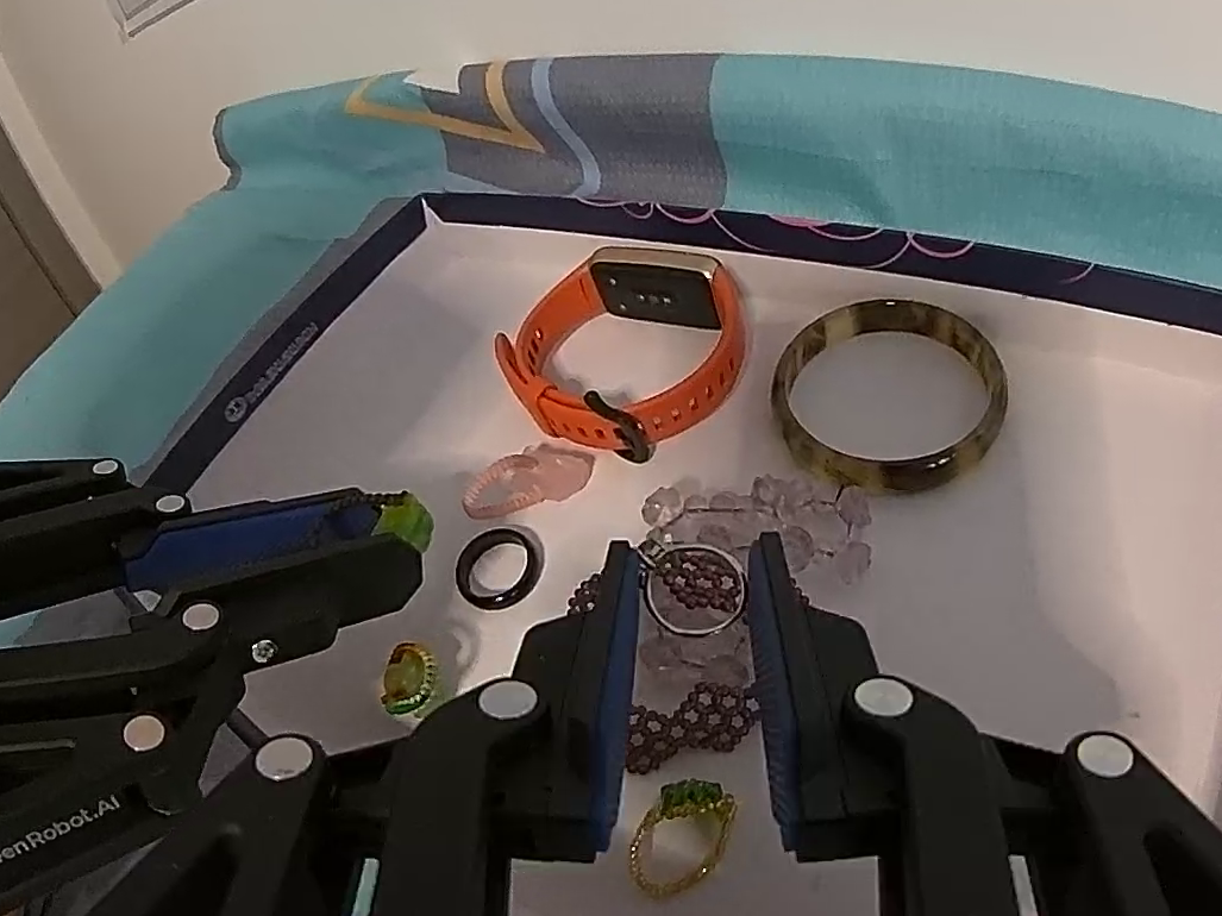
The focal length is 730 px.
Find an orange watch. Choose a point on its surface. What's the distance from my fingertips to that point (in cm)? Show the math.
Where the fingertips would meet: pixel (694, 583), depth ≈ 12.9 cm
Orange watch: pixel (621, 282), depth ≈ 21.9 cm
Forward = object depth − fingertip depth = 21.9 − 12.9 = 9.0 cm
Right of the fingertips ≈ -2.1 cm
Down from the fingertips ≈ -6.7 cm
Total distance = √(forward² + right² + down²) = √(9.0² + (-2.1)² + (-6.7)²) = 11.4 cm
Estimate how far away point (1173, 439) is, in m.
0.16
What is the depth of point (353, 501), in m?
0.15
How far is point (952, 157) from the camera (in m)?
0.23
